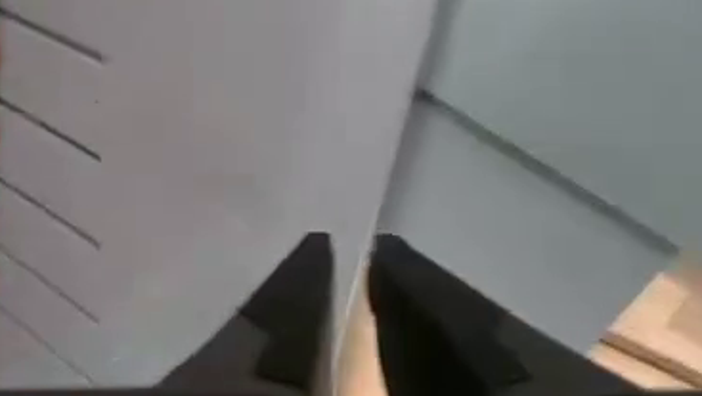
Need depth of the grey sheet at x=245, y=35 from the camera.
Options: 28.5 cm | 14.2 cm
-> 14.2 cm
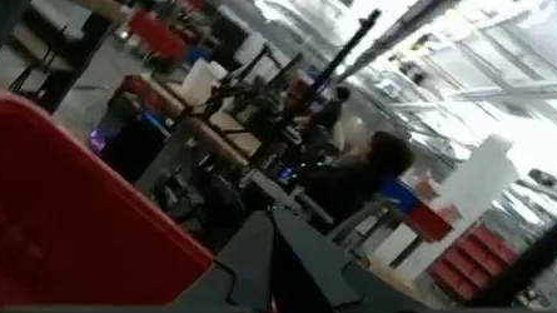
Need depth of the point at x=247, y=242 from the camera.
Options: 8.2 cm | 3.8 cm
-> 8.2 cm
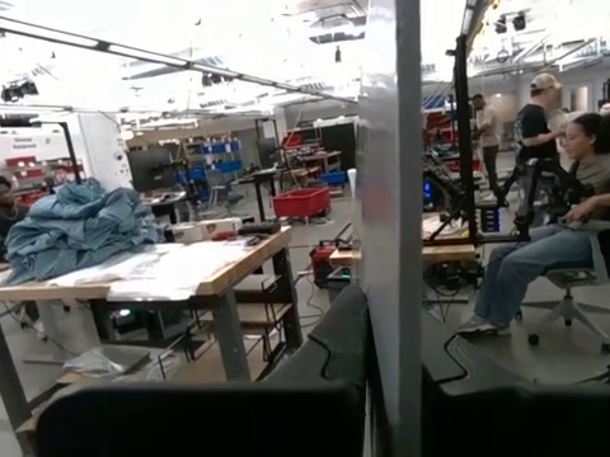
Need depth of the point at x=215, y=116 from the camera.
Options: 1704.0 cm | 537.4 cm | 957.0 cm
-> 537.4 cm
